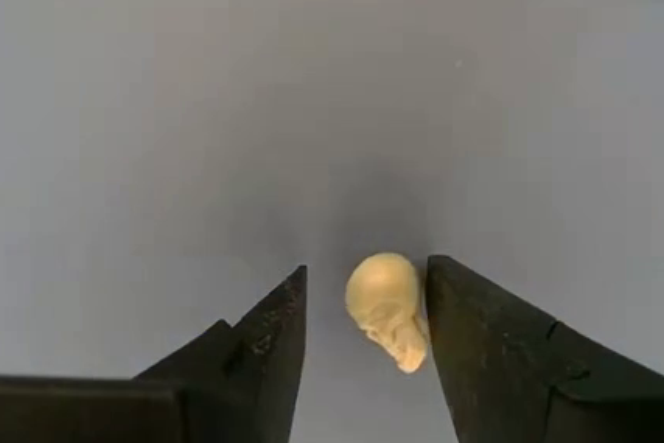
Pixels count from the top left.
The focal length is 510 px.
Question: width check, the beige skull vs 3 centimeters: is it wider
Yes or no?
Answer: No

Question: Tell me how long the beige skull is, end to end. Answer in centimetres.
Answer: 2.0 centimeters

